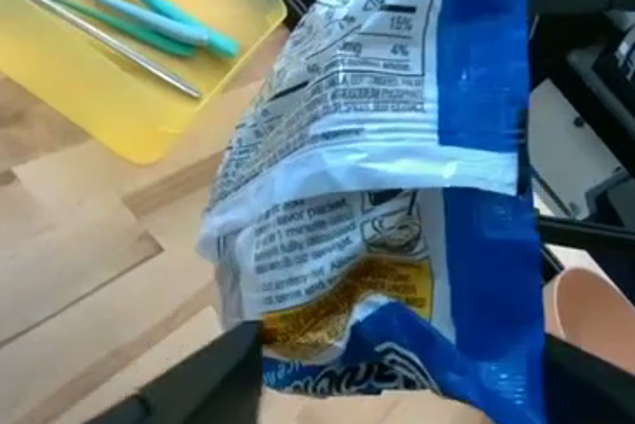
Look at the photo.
Vertical gripper aim correction toward the blue bag @ (378,225) (wrist cam) - up
